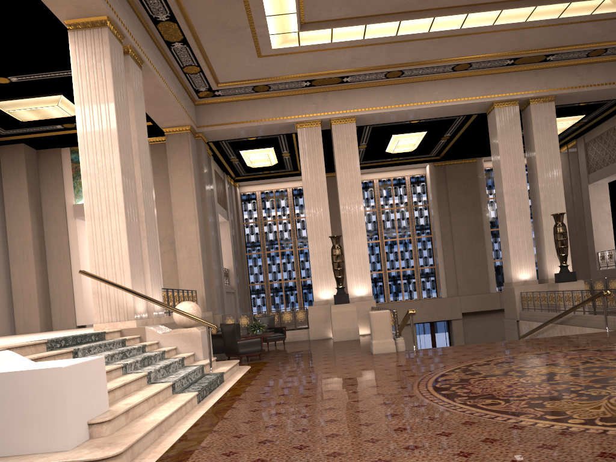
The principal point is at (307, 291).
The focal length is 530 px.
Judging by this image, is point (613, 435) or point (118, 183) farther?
point (118, 183)

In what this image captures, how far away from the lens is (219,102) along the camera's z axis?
15.4m

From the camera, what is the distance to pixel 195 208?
48.8ft

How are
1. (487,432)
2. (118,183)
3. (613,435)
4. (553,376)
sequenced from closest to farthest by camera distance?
1. (613,435)
2. (487,432)
3. (553,376)
4. (118,183)

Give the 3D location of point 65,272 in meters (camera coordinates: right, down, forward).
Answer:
(-7.17, -0.58, 15.65)

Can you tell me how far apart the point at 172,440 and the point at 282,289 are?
18.1 m

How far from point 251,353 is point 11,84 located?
26.1 ft

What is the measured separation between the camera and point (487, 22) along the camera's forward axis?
12622 mm

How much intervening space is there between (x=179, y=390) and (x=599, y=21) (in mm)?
13486

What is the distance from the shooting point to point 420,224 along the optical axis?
22.8m

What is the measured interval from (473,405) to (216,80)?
12154 mm

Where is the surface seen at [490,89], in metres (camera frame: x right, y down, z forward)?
(5.26, -5.81, 15.26)

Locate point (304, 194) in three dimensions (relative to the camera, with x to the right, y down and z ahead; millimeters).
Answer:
(-97, -2865, 15519)

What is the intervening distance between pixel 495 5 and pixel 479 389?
33.1 ft

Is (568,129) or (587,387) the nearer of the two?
(587,387)

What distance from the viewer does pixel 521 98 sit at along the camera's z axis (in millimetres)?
15362

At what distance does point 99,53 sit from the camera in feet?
30.1

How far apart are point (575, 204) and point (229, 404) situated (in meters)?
19.4

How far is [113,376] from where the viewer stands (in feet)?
20.7

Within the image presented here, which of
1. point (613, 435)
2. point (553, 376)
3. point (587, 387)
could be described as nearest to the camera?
point (613, 435)

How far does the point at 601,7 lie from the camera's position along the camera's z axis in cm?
1243

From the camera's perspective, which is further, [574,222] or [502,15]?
[574,222]

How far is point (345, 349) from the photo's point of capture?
1160 cm
